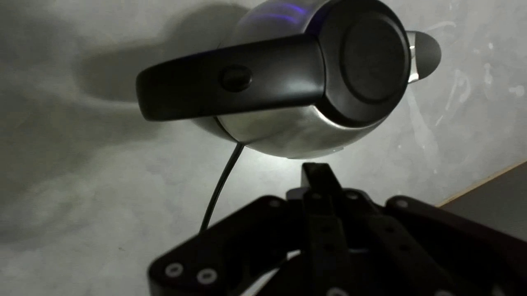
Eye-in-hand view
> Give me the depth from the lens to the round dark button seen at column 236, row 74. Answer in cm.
16.6 cm from the camera.
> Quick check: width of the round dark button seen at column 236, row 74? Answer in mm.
It's about 18 mm across.
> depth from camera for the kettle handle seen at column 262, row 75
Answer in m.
It's roughly 0.168 m from the lens.
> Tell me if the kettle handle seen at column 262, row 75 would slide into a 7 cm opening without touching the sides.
yes
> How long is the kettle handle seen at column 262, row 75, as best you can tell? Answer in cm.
Around 11.8 cm long.
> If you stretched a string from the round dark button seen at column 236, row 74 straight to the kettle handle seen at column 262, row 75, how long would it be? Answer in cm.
Looks like 1.4 cm.
